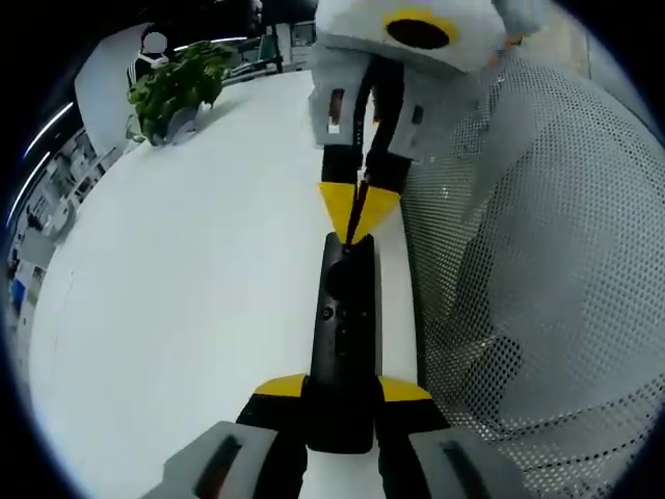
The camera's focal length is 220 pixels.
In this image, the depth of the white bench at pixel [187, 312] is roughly 14.9 centimeters.
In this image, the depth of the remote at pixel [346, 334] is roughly 12.2 centimeters.
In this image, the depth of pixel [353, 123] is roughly 10.2 centimeters.
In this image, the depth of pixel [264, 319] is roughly 14.8 centimeters.
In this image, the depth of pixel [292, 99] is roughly 46.3 centimeters.
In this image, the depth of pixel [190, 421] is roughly 10.1 centimeters.
